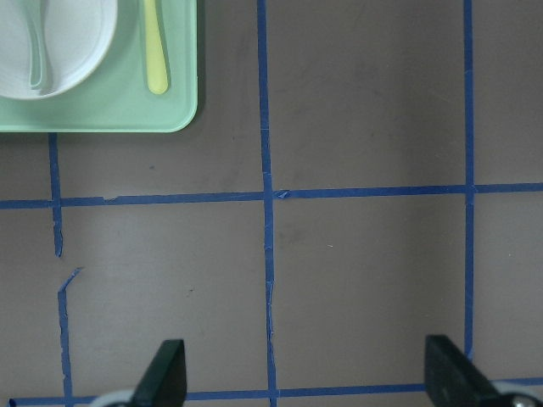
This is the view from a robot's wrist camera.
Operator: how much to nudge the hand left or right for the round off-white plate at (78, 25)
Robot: Left by 9.1 inches
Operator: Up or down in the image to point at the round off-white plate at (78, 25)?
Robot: Up
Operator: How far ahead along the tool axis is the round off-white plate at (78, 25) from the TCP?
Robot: ~11.8 inches
